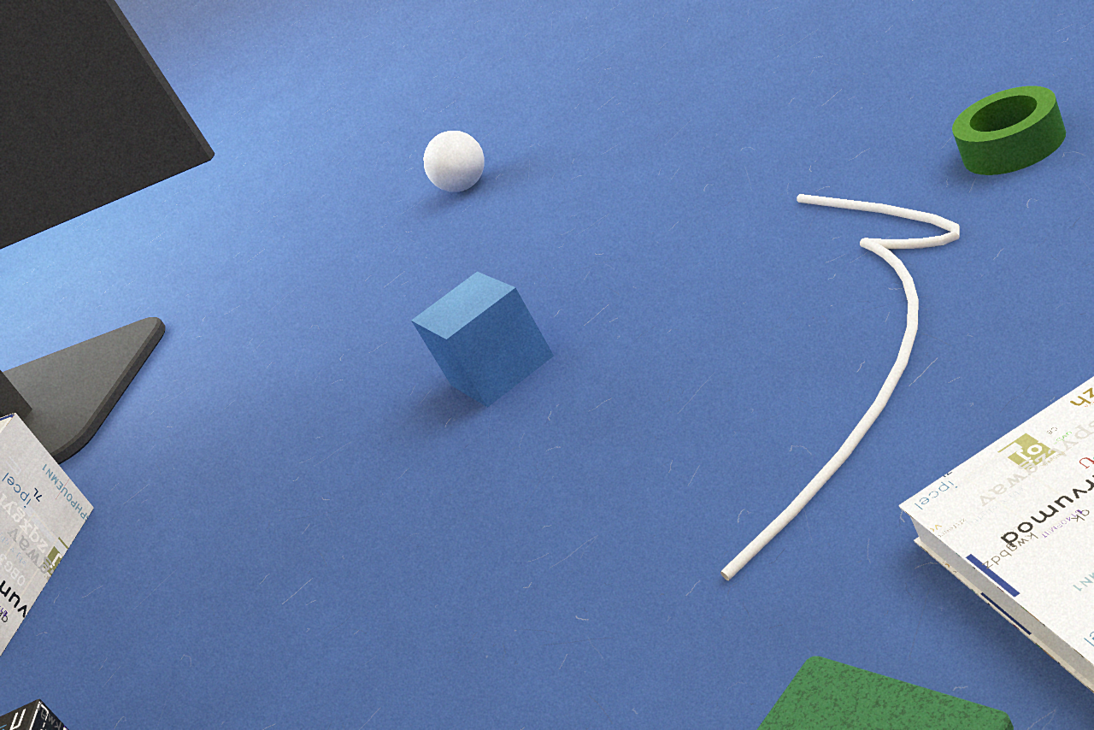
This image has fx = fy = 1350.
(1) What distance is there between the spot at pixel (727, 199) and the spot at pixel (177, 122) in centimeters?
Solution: 33.6 cm
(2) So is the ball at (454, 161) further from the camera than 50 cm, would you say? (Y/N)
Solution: Y
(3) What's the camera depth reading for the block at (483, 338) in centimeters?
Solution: 67.9 cm
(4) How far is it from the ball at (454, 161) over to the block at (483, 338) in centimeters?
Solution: 28.3 cm
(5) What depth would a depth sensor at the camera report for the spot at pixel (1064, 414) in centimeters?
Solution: 46.3 cm
